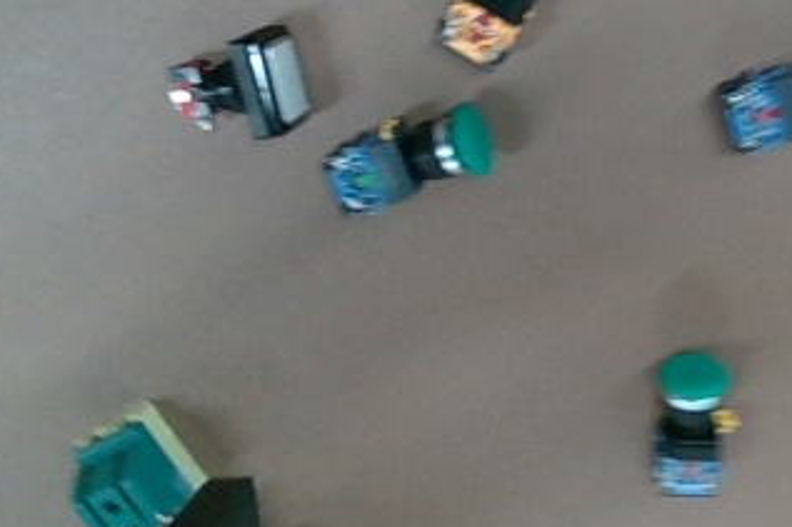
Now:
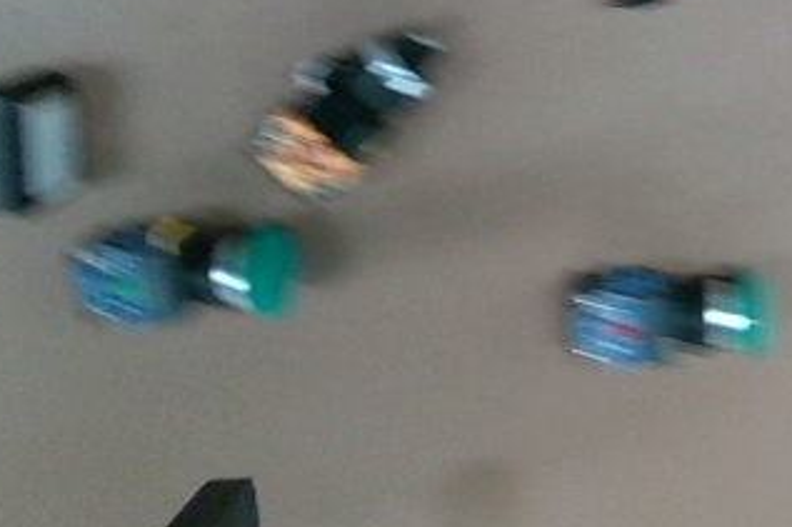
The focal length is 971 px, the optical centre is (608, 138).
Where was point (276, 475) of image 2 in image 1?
[525, 316]
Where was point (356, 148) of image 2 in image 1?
[520, 15]
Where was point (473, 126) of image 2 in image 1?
out of view
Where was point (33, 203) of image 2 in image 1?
[288, 128]
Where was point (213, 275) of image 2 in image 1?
[437, 153]
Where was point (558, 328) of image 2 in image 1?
[716, 127]
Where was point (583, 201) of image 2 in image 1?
[710, 16]
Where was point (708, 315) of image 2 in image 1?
out of view
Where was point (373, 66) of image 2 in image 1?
out of view
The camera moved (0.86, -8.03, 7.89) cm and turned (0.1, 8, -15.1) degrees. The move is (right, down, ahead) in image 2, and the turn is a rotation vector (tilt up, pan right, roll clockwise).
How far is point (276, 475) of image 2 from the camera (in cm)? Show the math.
Match in image 1: (525, 316)
Lens distortion: small
Without the rotation = (525, 316) rotated by (-0.1, -8, 15.1) degrees = (342, 276)
Shift in y = 276 - 475 = -199 px
Pixels from centre = 276 - 138 = 138 px
Depth = (focal length * move down - pixels from centre * move ahead) / shift = (971 * (-8.03) - 138 * 7.89) / (-199) = (-7797.13 - 1088.82) / (-199) = -8885.95 / (-199) = 44.7 cm
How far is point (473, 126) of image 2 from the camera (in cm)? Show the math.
Match in image 1: out of view, so can't triangulate
Estimated depth ≈ 39.7 cm
